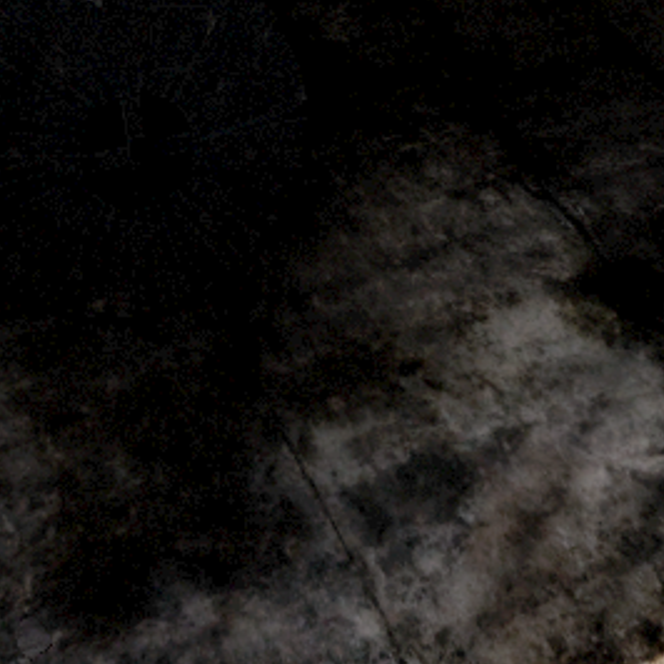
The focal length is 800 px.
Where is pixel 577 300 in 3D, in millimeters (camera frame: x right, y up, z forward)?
(1716, 189, 5887)

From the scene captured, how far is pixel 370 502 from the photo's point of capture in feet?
15.3

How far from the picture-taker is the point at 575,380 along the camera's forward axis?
215 inches

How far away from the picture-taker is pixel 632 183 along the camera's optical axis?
6.72m

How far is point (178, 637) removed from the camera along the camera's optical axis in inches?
158

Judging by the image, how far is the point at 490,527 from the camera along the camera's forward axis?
4.72m

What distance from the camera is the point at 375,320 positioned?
215 inches

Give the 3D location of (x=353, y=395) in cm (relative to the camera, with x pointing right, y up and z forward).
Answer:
(11, -43, 508)

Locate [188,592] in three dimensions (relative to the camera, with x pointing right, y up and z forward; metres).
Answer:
(-0.79, -1.42, 4.16)

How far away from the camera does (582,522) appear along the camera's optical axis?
15.9ft

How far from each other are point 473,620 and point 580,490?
113 cm

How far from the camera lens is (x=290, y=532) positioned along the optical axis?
4465 mm

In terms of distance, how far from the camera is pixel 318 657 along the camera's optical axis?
4.09m
